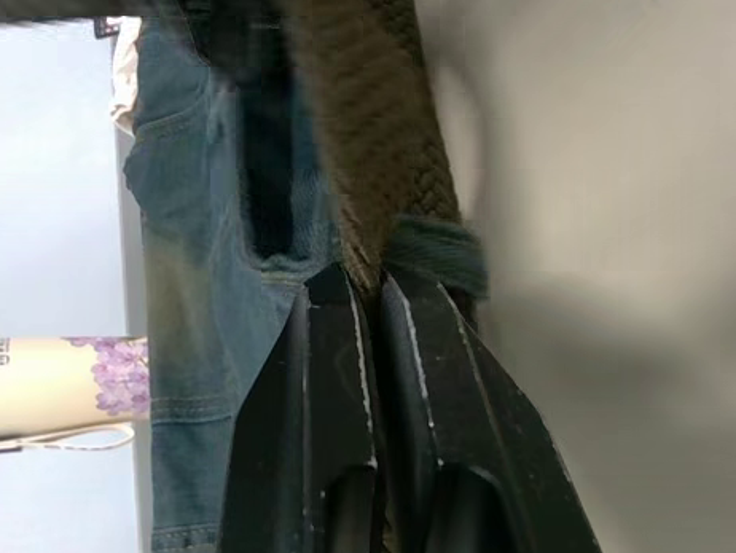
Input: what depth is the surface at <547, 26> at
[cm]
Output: About 13.5 centimeters.
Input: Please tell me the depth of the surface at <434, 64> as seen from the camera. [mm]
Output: I'd say 172 millimeters.
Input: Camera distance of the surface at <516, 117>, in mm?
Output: The depth is 144 millimeters.
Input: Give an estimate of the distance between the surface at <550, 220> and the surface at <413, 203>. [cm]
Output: Approximately 3.5 centimeters.
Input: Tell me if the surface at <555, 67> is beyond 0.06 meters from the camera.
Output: Yep.
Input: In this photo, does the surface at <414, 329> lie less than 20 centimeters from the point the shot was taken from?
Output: Yep.
